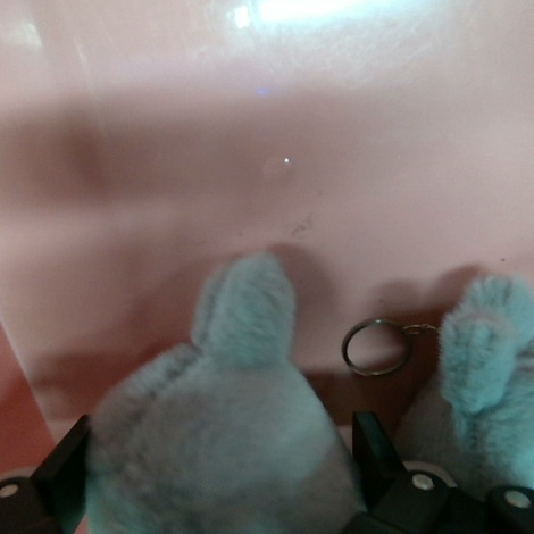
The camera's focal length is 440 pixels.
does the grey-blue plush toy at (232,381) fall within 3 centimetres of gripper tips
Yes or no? No.
